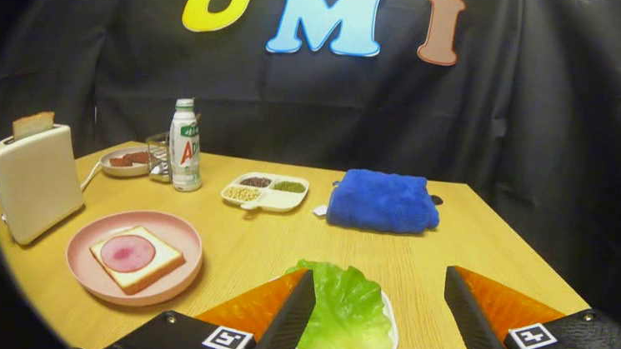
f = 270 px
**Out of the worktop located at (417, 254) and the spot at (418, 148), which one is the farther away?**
The spot at (418, 148) is further.

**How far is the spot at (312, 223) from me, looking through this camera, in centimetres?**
Estimated at 46.9 cm.

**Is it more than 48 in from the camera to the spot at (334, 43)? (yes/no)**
no

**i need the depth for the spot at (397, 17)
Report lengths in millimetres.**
698 mm from the camera.

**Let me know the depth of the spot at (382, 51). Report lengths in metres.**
Roughly 0.740 m.

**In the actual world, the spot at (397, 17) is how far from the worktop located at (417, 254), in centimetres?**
Estimated: 79.1 cm.

